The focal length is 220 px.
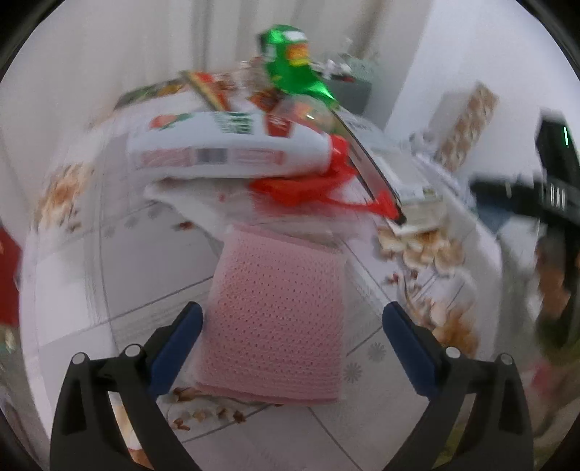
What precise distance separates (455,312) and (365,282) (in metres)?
0.105

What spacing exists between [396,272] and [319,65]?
1088mm

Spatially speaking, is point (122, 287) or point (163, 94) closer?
point (122, 287)

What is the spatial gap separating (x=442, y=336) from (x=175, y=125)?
0.944 ft

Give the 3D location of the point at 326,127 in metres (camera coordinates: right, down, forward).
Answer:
(0.038, -0.123, 0.211)

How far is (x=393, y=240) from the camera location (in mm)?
203

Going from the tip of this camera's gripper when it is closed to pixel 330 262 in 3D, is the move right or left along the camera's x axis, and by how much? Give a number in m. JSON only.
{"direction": "right", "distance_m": 0.029}

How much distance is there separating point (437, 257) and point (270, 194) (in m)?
0.182

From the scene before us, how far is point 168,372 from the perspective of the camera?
0.065 metres

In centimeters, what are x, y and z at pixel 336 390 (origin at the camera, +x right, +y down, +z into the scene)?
(2.7, 8.6, 11.1)

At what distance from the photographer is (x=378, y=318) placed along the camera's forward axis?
6.15 inches

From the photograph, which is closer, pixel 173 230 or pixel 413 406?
pixel 413 406

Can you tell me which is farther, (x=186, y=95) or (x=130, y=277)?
(x=186, y=95)

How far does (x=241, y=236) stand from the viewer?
0.473ft

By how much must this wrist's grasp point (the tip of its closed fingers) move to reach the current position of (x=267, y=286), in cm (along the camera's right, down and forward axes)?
(-1.3, -1.0, 0.0)

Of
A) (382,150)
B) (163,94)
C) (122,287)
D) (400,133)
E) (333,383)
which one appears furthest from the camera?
(400,133)

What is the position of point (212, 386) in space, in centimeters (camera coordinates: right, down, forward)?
(-4.0, 7.3, 9.4)

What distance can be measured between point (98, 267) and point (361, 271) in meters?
0.224

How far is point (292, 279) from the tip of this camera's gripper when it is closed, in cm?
1.6

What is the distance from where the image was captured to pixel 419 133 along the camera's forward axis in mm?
1264

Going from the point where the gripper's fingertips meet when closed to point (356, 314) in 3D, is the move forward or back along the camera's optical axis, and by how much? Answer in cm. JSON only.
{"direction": "forward", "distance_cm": 2.6}

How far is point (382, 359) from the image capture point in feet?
0.451

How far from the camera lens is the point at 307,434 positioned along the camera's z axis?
0.338 feet

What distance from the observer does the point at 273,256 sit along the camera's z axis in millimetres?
143

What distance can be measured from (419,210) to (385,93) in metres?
1.245

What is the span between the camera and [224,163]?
0.166 m

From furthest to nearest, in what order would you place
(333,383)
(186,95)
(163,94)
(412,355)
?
(163,94) > (186,95) > (333,383) > (412,355)
